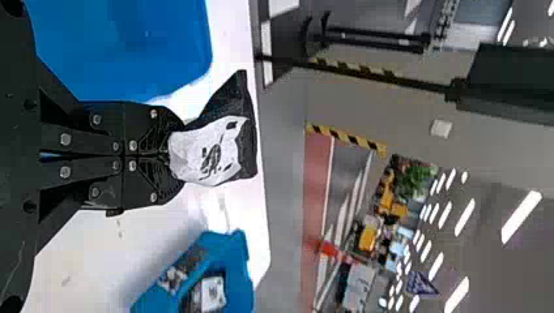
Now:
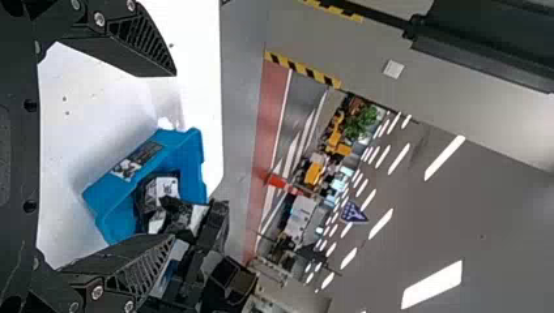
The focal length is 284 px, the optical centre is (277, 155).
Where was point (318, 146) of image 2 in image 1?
[370, 207]
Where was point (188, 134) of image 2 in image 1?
[232, 237]
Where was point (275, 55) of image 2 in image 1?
[316, 126]
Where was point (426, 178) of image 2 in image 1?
[504, 239]
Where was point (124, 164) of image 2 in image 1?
[170, 274]
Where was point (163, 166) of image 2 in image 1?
[209, 270]
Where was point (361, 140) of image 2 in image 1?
[416, 197]
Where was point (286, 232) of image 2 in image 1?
[345, 306]
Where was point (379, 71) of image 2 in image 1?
[426, 131]
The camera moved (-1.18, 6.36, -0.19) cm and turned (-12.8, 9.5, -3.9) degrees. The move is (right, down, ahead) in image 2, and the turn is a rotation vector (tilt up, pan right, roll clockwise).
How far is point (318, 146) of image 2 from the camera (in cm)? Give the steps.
Same point in image 1: (370, 207)
Lens distortion: small
Without the rotation = (370, 207) rotated by (12.8, -9.5, 3.9) degrees = (317, 146)
Shift in x = 317 - 318 = -1 px, too small to triangulate
Depth by eye ≈ 1003.0 cm
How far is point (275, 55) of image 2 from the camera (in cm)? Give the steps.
Same point in image 1: (316, 126)
Lens distortion: small
Without the rotation = (316, 126) rotated by (12.8, -9.5, 3.9) degrees = (273, 61)
Shift in y = 61 - 55 = 6 px, too small to triangulate
Depth by eye ≈ 268.6 cm
